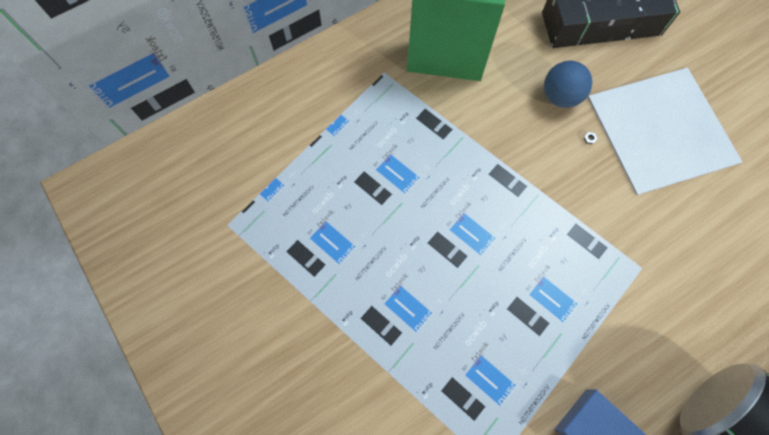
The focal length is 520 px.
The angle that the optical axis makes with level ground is 72 deg.
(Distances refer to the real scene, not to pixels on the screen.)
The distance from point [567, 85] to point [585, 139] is 2.2 in.
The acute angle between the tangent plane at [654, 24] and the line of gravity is 0 deg.
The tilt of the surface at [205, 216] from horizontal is 0 deg.
